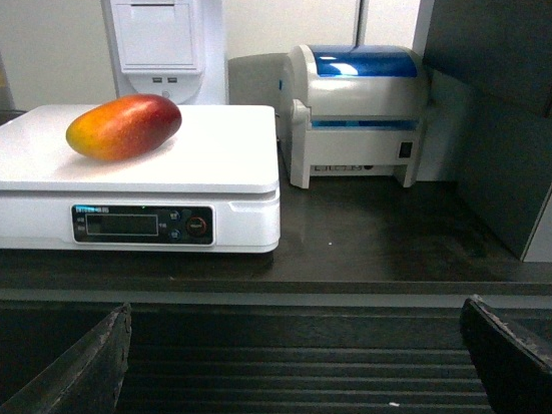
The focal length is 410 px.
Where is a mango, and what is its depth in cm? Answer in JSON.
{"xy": [122, 126], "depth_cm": 37.7}
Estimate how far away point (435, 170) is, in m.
0.562
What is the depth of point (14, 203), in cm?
37.1
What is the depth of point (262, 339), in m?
0.409
